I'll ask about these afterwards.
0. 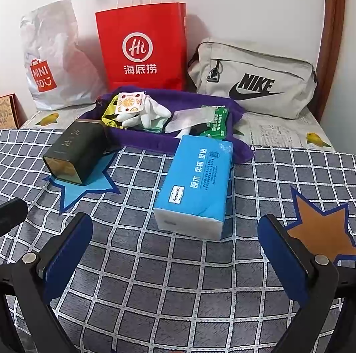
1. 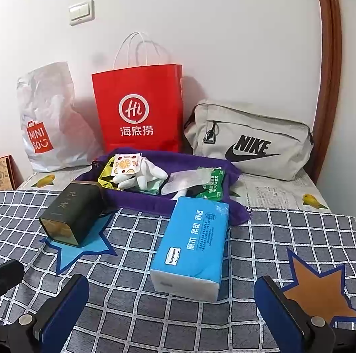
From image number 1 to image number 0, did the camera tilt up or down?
down
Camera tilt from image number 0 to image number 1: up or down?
up
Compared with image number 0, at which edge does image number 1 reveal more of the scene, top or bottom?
top
